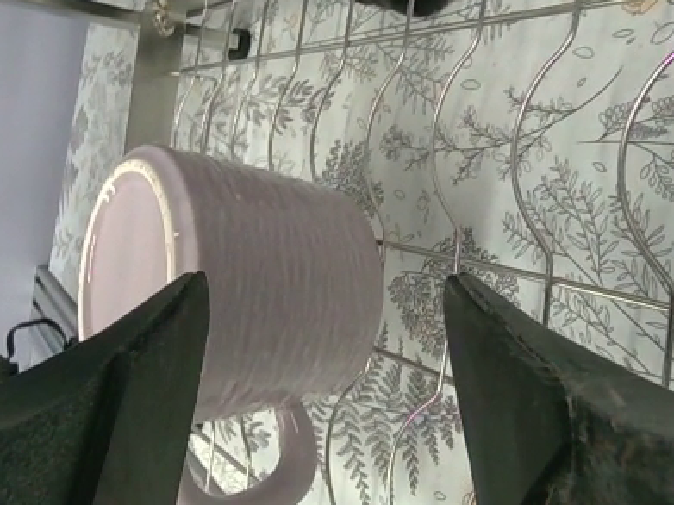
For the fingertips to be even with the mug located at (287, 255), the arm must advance 5 centimetres.
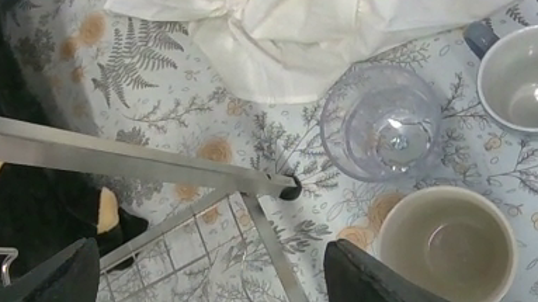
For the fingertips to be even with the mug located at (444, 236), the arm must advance 15 centimetres.
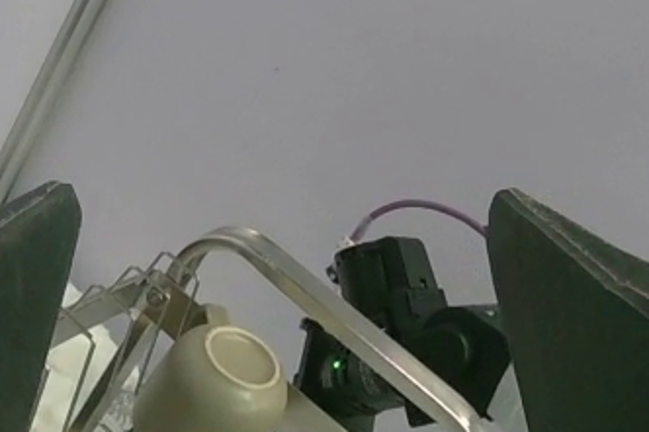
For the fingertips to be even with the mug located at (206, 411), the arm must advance 3 centimetres.
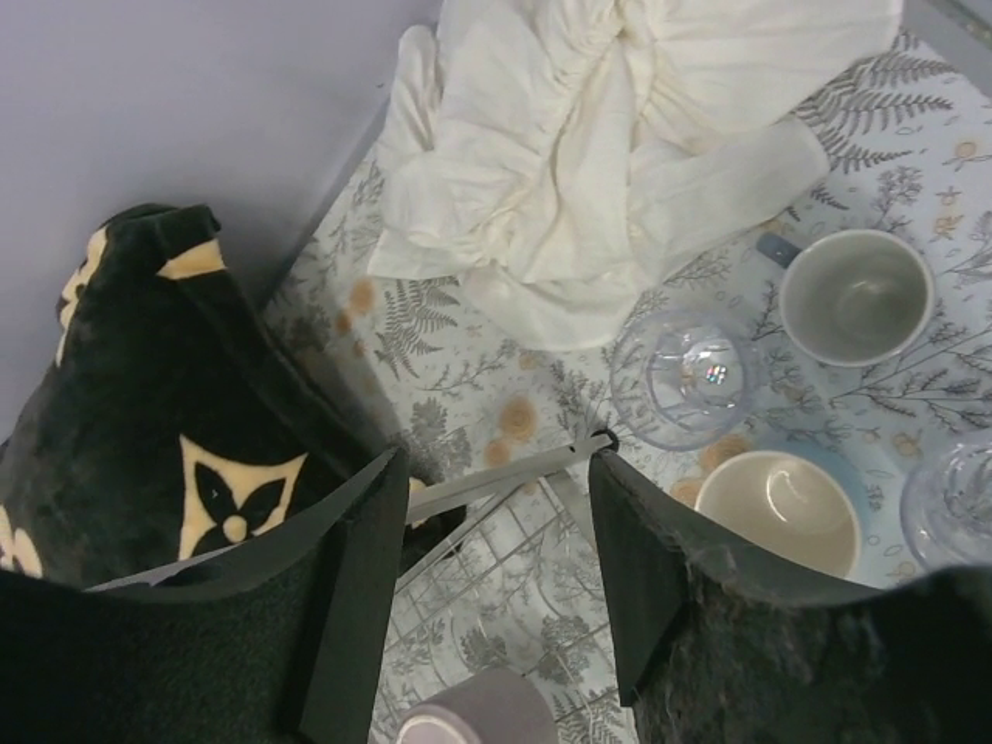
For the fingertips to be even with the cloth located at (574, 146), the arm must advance 31 centimetres.
